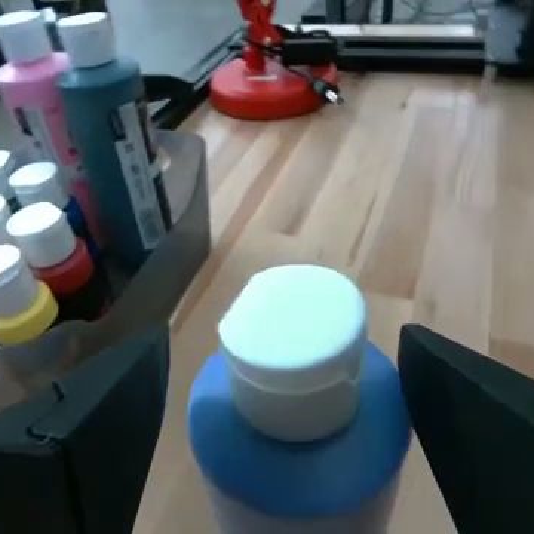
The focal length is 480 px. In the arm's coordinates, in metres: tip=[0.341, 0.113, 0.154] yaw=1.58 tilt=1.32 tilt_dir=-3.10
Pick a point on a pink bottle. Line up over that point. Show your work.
Pink bottle: at (25, 76)
Going straight down, the gripper lands at: (289, 355)
Error right in the picture ~ -0.138 m
Error up in the picture ~ 0.216 m
Picture right, in the arm's axes = (cos(yaw), sin(yaw)) = (cos(1.58), sin(1.58)) = (-0.009, 1.000)
Picture up, in the arm's axes = (-sin(yaw), cos(yaw)) = (-1.000, -0.009)
Move = error right * picture right + error up * picture up = -0.138 * (-0.009, 1.000) + 0.216 * (-1.000, -0.009) = (-0.215, -0.140) m
Target = tip + move = (0.341, 0.113) + (-0.215, -0.140) = (0.126, -0.027) m
Distance to move = sqrt((-0.215)**2 + (-0.140)**2) = 0.257 m
Lined up before the move (within 0.02 m)? 0.257 >= 0.02, so no
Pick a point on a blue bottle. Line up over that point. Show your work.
Blue bottle: at (298, 423)
Going straight down, the gripper lands at: (289, 355)
Error right in the picture ~ 0.001 m
Error up in the picture ~ -0.023 m
Picture right, in the arm's axes = (cos(yaw), sin(yaw)) = (cos(1.58), sin(1.58)) = (-0.009, 1.000)
Picture up, in the arm's axes = (-sin(yaw), cos(yaw)) = (-1.000, -0.009)
Move = error right * picture right + error up * picture up = 0.001 * (-0.009, 1.000) + (-0.023) * (-1.000, -0.009) = (0.023, 0.001) m
Target = tip + move = (0.341, 0.113) + (0.023, 0.001) = (0.364, 0.114) m
Distance to move = sqrt(0.023**2 + 0.001**2) = 0.023 m
Lined up before the move (within 0.02 m)? 0.023 >= 0.02, so no
